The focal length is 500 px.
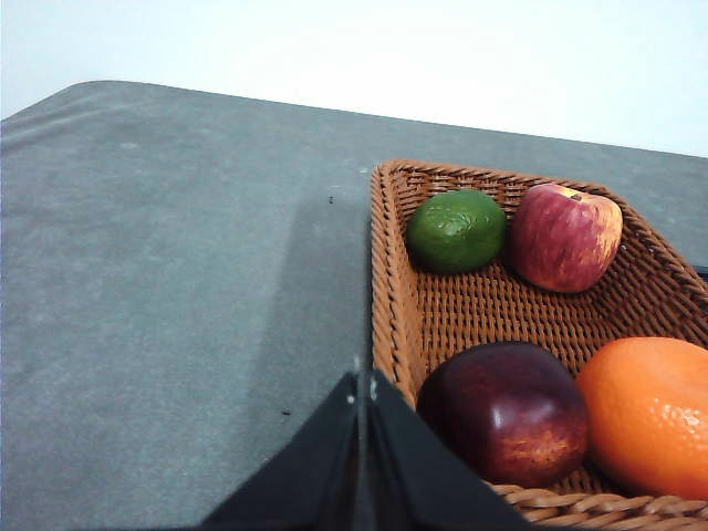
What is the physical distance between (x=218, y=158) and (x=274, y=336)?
0.277 metres

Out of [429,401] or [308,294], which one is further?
[308,294]

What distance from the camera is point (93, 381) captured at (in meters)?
0.259

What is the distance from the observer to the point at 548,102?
2.295 ft

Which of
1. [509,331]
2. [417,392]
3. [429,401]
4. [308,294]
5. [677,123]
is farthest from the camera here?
[677,123]

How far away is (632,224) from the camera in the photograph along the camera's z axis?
359 millimetres

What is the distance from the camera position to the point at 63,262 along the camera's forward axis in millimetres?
337

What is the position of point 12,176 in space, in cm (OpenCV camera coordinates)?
(-30.1, -7.5, 42.7)

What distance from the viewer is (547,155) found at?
0.661 meters

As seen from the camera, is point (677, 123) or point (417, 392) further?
point (677, 123)

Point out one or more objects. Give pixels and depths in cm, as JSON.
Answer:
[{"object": "red-yellow apple", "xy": [564, 235], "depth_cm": 32.5}, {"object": "orange", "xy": [647, 415], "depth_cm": 20.4}, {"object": "dark red fruit", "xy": [506, 413], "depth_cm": 19.0}]

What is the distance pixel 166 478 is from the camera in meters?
0.220

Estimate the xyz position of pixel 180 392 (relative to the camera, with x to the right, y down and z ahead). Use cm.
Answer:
(-9.7, 6.6, 26.1)

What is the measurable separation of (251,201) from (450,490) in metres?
0.399

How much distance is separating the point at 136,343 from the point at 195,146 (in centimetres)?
30.7

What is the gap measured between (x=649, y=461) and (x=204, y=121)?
1.865 ft

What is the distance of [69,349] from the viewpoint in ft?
0.903

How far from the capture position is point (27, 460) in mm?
218
